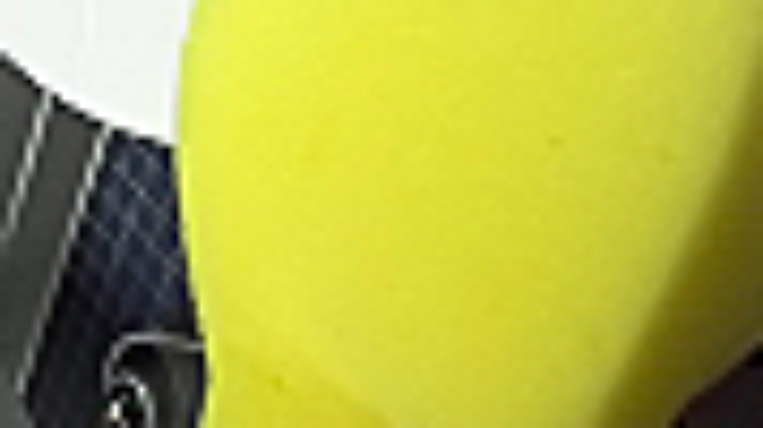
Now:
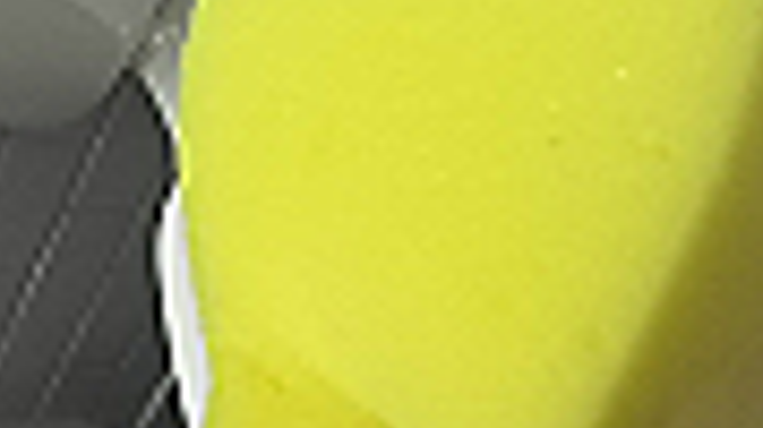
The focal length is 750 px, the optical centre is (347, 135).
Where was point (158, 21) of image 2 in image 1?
out of view
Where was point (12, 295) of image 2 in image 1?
out of view
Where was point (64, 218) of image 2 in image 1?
out of view
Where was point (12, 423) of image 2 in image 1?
out of view
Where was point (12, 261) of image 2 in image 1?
out of view
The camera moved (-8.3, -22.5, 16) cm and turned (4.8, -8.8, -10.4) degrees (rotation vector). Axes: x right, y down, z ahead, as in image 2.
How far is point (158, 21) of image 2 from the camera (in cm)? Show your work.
In image 1: out of view, so can't triangulate
Estimated depth ~ 44.8 cm
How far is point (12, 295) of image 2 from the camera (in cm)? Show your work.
In image 1: out of view, so can't triangulate
Estimated depth ~ 77.5 cm
